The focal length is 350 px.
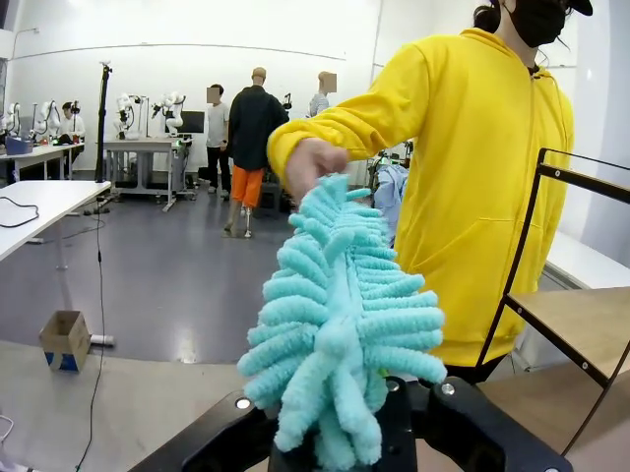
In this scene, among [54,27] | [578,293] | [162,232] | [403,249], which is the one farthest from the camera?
[54,27]

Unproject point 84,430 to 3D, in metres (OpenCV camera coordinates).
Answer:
(-1.054, 0.781, 1.186)

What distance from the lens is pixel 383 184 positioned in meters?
2.419

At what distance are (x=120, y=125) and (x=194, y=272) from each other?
3.244m

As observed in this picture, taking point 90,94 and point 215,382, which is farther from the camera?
point 90,94

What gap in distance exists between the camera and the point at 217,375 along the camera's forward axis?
5.708 feet

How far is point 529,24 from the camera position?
494mm

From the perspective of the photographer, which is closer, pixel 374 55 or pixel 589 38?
pixel 589 38

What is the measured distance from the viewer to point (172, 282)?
8.506ft

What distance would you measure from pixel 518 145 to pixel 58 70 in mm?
7089

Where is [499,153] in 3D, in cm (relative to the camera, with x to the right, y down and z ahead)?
(31.6, -17.9, 56.3)

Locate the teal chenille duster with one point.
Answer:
[335,324]

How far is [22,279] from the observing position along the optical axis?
2197mm

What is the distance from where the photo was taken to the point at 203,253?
3.193m

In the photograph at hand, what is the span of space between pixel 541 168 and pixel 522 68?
324 millimetres

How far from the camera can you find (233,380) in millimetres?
1728

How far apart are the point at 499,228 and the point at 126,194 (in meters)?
5.534

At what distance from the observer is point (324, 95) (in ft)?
10.128
